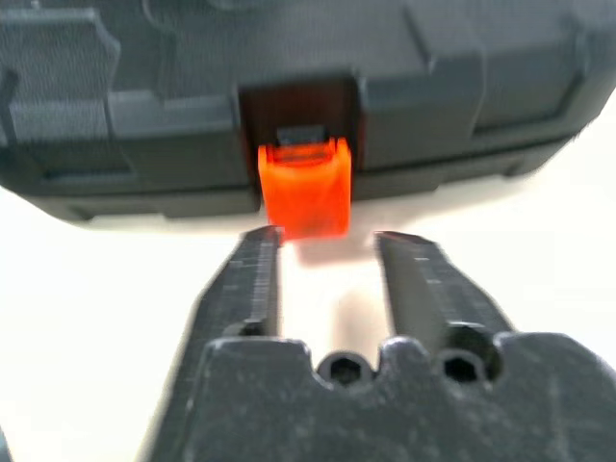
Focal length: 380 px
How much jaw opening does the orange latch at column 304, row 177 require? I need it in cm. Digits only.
2.7

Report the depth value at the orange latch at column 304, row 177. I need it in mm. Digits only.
112

